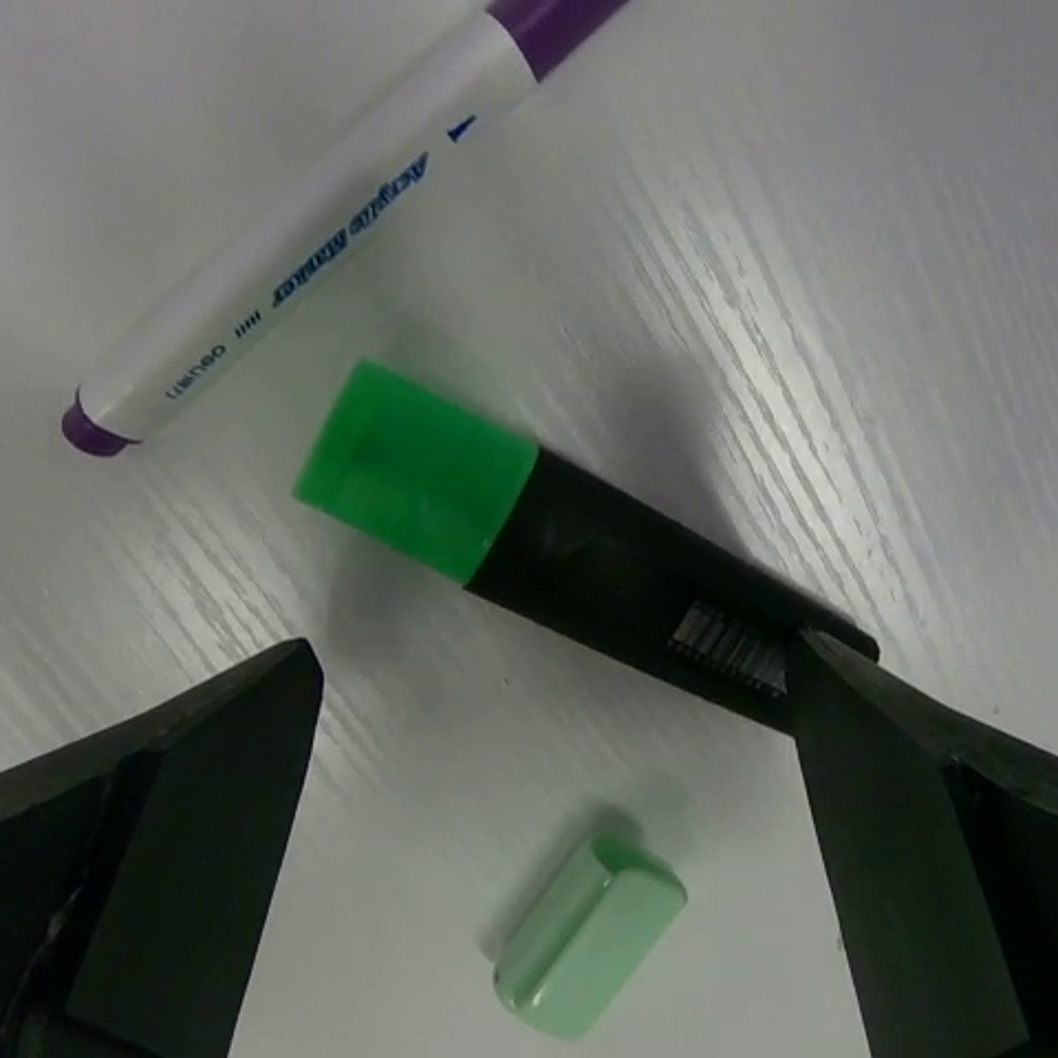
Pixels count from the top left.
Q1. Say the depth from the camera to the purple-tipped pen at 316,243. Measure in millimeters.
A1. 133

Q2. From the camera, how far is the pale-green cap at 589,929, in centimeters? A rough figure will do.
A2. 17

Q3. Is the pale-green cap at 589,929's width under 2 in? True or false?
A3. true

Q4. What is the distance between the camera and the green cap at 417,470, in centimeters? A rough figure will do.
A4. 14

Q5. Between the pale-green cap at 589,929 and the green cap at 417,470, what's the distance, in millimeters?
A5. 94

